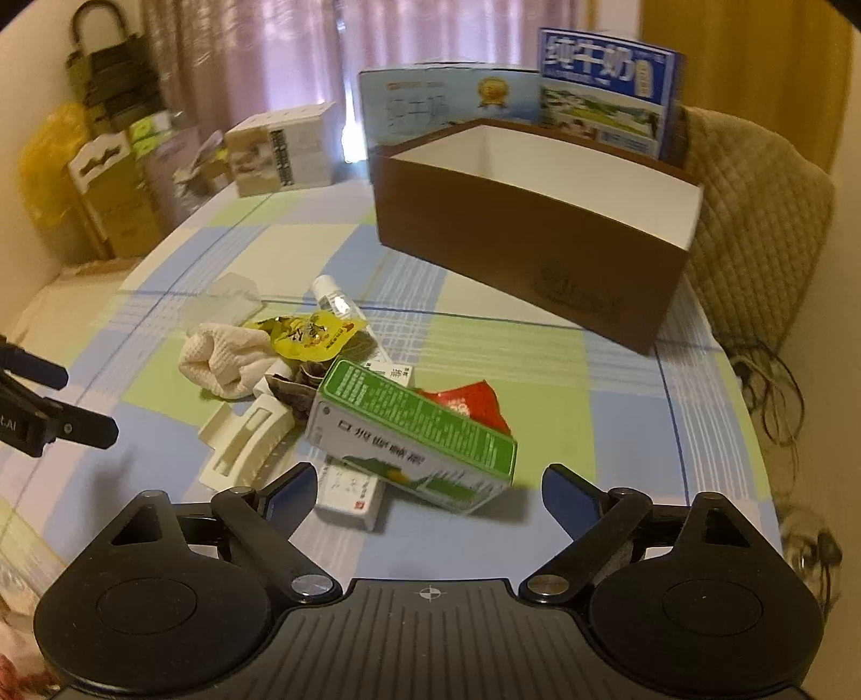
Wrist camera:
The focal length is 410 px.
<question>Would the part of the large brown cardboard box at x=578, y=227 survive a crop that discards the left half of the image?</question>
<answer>Yes.</answer>
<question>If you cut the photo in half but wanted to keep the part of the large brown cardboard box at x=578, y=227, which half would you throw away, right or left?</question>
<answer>Left.</answer>
